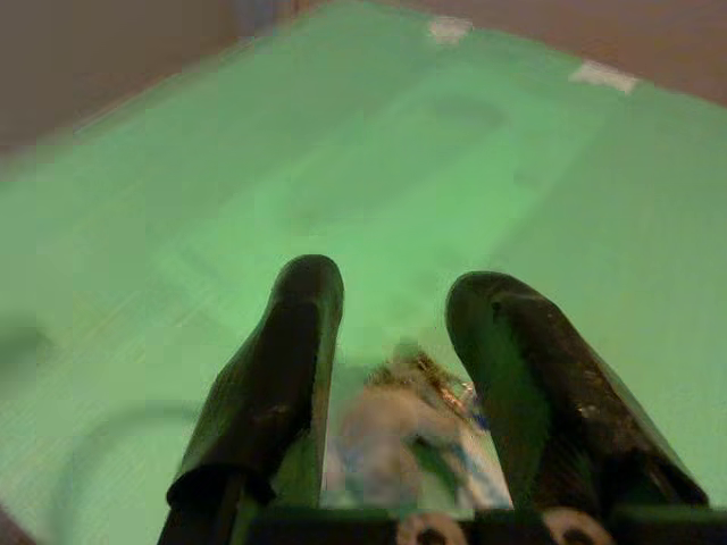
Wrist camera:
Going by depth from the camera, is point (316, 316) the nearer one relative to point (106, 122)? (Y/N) Y
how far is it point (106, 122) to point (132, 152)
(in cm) About 3.9 centimetres.
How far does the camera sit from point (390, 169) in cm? Around 29.2 centimetres.
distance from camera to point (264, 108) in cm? Approximately 32.5 centimetres.
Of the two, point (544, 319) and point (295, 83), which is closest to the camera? The closer one is point (544, 319).
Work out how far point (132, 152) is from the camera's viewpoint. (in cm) Roughly 27.8 centimetres.
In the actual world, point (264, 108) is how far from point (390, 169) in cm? ~10.6 centimetres
